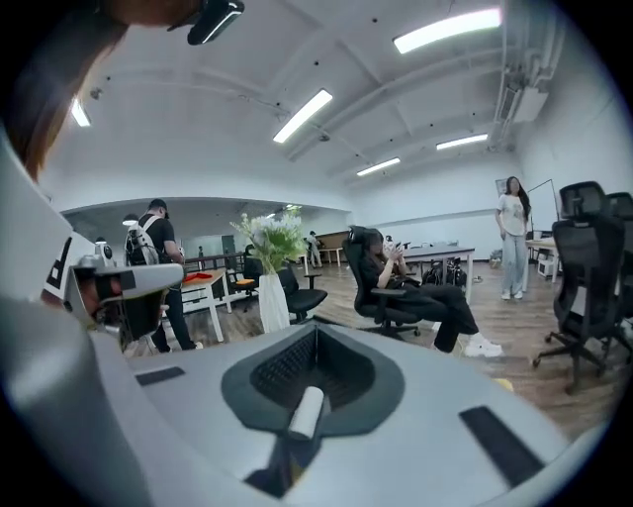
point (326, 270) camera range: 5.2 meters
proximity winner point (431, 180) vs point (433, 148): point (433, 148)
point (353, 138) distance from viewpoint: 3.0 meters
closest between point (374, 164) and point (369, 276): point (369, 276)
